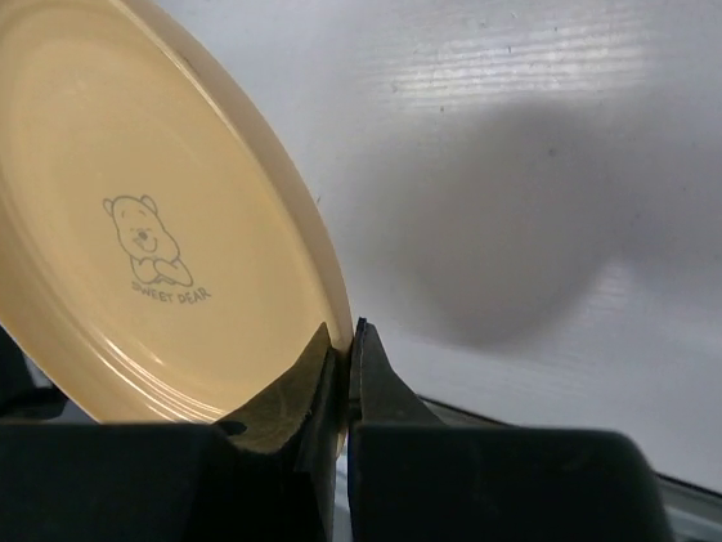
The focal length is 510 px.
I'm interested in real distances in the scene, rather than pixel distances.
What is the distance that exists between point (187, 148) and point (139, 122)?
19 millimetres

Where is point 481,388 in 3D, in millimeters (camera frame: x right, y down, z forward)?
(64, 62, 268)

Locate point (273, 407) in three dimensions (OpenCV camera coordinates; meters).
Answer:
(-0.015, 0.023, 0.086)

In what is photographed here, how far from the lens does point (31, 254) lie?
0.218m

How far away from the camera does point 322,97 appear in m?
0.303

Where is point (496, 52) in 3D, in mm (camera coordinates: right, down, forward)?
(62, -100, 230)

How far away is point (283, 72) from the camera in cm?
31.9

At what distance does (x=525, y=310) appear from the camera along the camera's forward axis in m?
0.244

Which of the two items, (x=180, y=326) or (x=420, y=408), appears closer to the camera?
(x=420, y=408)

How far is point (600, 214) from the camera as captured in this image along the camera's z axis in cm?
21.4

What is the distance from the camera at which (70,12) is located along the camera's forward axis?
0.452 feet

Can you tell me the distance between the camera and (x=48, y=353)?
0.755 ft

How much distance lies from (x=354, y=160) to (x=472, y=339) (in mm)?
122

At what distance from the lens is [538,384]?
246 mm

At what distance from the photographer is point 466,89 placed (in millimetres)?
243

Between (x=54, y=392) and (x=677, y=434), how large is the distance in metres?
0.474

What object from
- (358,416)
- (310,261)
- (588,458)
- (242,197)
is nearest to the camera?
(588,458)

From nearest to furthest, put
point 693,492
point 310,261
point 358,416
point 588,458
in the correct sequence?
point 588,458
point 358,416
point 310,261
point 693,492

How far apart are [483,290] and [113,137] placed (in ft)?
0.585

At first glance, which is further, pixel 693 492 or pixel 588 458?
pixel 693 492

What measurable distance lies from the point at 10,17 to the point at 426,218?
0.190 m

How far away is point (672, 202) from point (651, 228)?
1.2 cm
